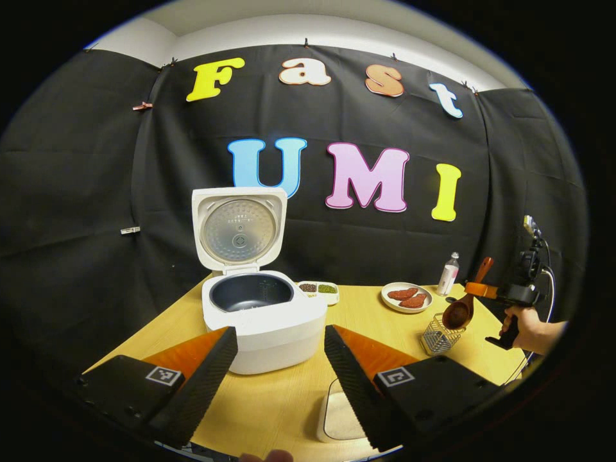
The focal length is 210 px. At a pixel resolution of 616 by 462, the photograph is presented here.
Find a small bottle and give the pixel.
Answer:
(448, 273)

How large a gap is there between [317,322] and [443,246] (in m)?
0.791

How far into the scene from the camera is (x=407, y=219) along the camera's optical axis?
81.4 centimetres

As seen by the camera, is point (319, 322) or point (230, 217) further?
point (230, 217)

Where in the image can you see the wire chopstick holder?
(437, 339)

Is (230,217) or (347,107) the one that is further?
(347,107)

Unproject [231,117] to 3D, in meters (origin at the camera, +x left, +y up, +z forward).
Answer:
(0.298, 0.547, 0.698)

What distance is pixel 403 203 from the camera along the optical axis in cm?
80.1

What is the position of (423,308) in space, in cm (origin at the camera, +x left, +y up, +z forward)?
(-40.7, -28.9, 57.5)

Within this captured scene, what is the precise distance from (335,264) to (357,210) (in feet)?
0.900

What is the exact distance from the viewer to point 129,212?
26.64 inches

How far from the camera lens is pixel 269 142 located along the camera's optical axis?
738 millimetres

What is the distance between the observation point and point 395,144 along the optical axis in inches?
28.95

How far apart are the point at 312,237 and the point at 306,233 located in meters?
0.030

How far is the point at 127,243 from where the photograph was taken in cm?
67.0

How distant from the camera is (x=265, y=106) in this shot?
0.692 metres

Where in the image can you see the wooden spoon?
(459, 313)

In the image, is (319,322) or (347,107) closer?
(319,322)

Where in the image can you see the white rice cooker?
(262, 321)

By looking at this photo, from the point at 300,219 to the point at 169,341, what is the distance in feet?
2.182

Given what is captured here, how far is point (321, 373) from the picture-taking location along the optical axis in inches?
13.32
